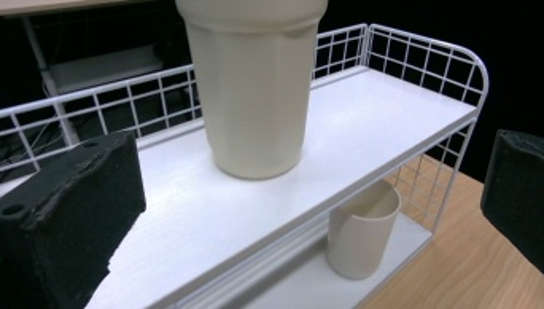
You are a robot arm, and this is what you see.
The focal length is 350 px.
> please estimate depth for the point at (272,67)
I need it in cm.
Approx. 19.3cm
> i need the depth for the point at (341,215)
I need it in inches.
Approx. 13.4in
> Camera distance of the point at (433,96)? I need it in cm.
Approx. 36.1cm
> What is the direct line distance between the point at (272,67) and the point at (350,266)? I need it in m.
Approx. 0.265m
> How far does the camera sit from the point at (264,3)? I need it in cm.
Approx. 17.0cm
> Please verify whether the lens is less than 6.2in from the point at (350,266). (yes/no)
No
